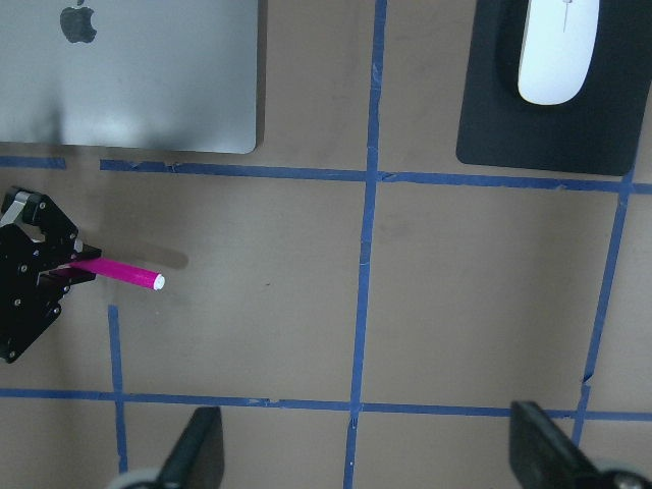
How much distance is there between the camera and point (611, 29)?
1.329 ft

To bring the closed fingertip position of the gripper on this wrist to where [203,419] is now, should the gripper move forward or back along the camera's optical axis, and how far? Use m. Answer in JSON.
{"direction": "back", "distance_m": 0.024}

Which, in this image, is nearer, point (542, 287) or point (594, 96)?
point (594, 96)

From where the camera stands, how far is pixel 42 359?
18.97 inches

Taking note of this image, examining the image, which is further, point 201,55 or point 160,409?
point 160,409

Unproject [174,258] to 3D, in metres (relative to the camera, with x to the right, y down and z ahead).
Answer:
(-0.147, 0.013, 0.455)

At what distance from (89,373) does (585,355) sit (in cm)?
50.7

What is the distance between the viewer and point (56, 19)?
39.9cm

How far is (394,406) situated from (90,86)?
0.42m

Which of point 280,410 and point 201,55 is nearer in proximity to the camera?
point 201,55

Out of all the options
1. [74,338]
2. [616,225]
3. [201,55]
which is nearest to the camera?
[201,55]

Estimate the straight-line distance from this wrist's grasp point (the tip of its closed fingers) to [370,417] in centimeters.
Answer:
36.0

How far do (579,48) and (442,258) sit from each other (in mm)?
212

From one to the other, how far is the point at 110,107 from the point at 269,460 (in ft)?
1.27

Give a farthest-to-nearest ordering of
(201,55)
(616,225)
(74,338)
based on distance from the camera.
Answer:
1. (74,338)
2. (616,225)
3. (201,55)

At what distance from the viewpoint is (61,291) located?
0.37 metres

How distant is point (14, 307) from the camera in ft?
1.07

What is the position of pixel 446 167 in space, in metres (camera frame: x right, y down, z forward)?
(0.109, -0.071, 0.434)

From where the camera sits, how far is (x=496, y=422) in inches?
19.63

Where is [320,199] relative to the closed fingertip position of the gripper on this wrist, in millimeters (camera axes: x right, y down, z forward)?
(-19, -100, 281)

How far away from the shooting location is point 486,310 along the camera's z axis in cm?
46.8

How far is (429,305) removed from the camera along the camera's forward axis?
0.47 m

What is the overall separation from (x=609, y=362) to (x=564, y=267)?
11.7 cm

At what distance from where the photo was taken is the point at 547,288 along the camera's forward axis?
0.46 m

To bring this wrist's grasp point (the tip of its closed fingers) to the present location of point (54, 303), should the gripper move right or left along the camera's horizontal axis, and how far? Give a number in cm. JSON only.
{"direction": "left", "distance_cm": 22.0}

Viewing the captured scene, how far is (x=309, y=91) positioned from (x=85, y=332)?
0.32m

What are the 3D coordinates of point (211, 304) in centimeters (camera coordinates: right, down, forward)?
(-11.5, 5.9, 46.7)
